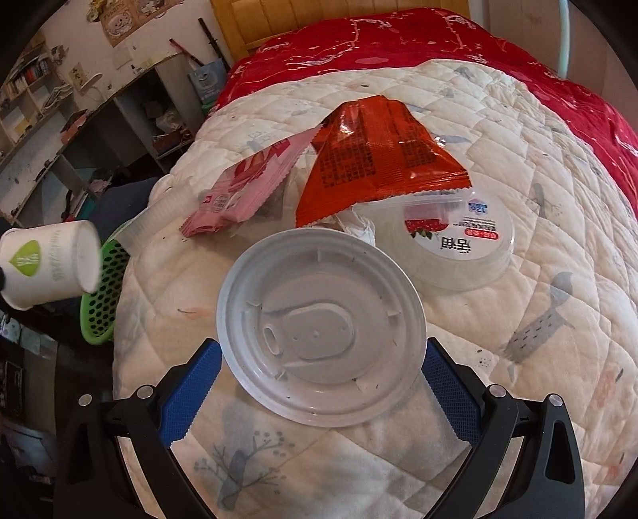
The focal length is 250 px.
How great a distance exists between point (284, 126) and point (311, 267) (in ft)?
0.816

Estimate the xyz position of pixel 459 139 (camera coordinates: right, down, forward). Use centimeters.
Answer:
(15.7, -14.7, 21.1)

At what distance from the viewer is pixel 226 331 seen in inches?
4.07

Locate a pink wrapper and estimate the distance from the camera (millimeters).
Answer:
(256, 183), 121 millimeters

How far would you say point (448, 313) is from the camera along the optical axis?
0.415ft

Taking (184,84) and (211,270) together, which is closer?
(211,270)

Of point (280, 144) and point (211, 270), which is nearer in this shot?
point (280, 144)

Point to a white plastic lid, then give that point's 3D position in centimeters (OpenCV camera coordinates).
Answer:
(319, 327), at (0.0, 2.4, 10.6)

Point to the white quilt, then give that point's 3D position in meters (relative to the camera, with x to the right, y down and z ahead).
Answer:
(517,259), at (0.138, -0.009, 0.129)

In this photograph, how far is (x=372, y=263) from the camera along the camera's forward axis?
9.7 cm

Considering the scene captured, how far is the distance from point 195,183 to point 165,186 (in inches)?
2.73

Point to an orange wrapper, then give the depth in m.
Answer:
(378,160), 0.102 m

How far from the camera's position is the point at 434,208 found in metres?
0.153

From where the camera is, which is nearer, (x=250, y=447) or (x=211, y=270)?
(x=250, y=447)

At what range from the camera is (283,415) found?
0.333ft

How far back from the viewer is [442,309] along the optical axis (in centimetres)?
12.9

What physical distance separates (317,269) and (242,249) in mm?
90

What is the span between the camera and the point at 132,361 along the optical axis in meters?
0.143

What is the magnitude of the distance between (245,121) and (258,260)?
30.9 centimetres

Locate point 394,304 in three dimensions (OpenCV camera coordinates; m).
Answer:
(0.031, 0.013, 0.097)

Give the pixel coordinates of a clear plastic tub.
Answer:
(454,248)

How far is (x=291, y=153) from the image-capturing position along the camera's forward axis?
124mm
